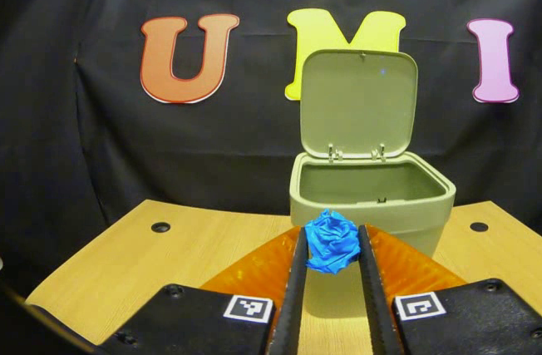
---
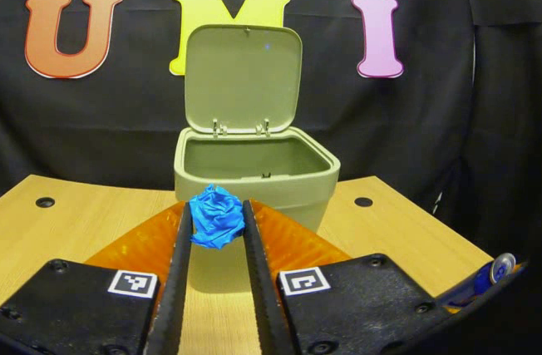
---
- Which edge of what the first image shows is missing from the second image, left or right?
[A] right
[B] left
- [B] left
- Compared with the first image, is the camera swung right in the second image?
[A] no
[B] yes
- [B] yes
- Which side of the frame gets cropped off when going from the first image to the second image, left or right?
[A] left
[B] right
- [A] left
